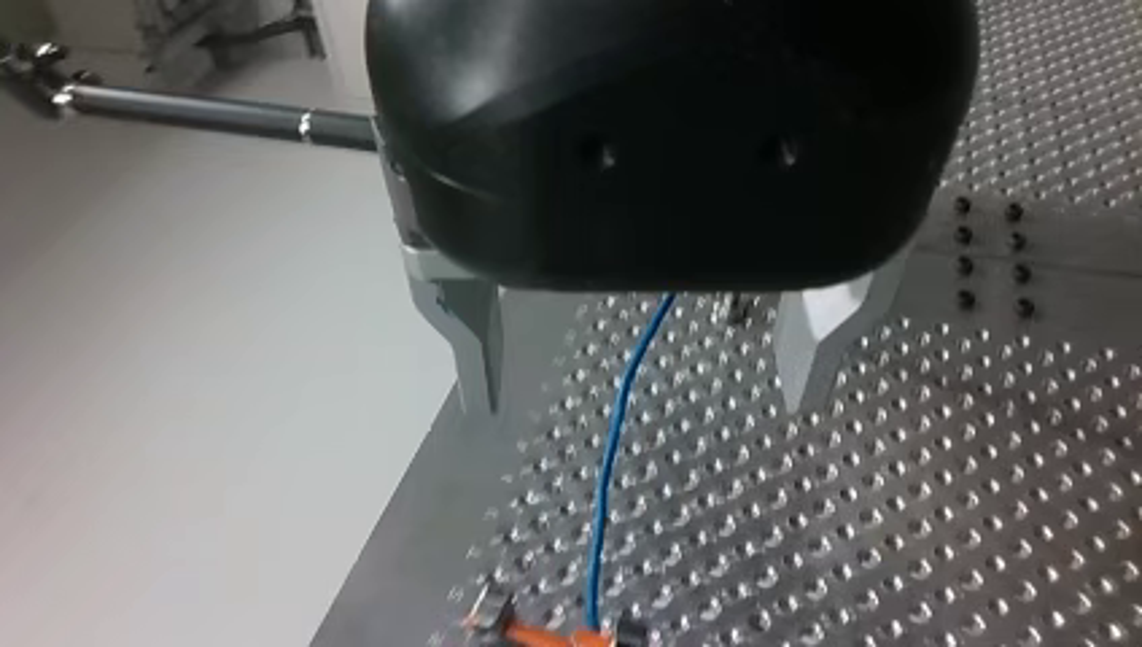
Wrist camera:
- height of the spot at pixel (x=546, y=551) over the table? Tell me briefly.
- Its height is 0cm.
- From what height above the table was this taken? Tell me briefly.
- It's 31cm up.
